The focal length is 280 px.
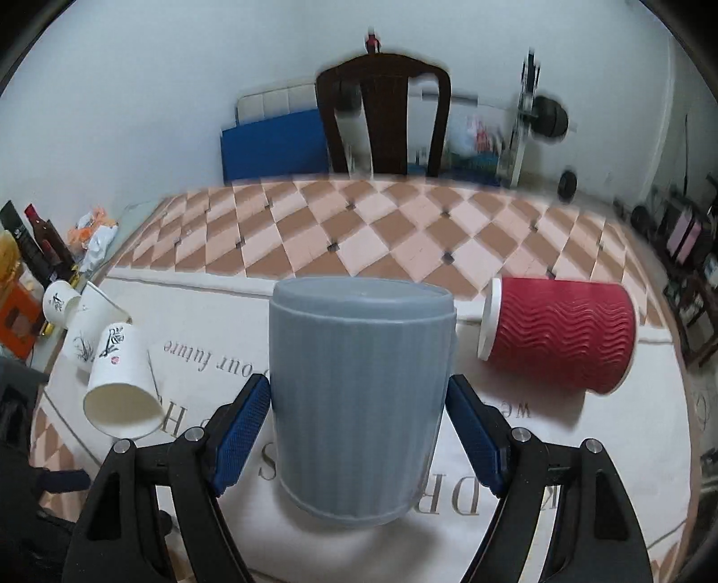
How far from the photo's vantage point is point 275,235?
1.062 ft

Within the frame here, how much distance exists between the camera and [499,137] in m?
1.648

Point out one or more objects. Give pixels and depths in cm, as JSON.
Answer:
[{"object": "red ribbed cup", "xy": [561, 332], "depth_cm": 14.1}, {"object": "chair", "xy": [382, 117], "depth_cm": 74.2}, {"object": "grey ribbed cup", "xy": [359, 393], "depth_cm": 8.6}]

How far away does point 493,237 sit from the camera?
29.3cm

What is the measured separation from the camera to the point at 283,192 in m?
0.394

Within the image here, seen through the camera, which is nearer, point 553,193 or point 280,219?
point 280,219

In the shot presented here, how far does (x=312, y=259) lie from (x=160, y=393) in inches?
8.25

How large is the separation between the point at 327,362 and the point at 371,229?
0.829 feet

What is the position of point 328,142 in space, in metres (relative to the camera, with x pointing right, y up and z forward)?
(-0.093, 0.532, 0.797)

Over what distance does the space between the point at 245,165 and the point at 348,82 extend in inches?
22.93

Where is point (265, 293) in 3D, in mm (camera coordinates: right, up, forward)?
(-91, 10, 266)

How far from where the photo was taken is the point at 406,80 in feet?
2.171

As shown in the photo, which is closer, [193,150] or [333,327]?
[333,327]

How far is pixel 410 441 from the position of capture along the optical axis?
9.3 centimetres

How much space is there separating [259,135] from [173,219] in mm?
789

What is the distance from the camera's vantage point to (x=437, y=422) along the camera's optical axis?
0.338ft

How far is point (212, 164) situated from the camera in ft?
3.158

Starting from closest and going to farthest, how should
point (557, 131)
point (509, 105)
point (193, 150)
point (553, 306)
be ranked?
point (553, 306), point (193, 150), point (557, 131), point (509, 105)
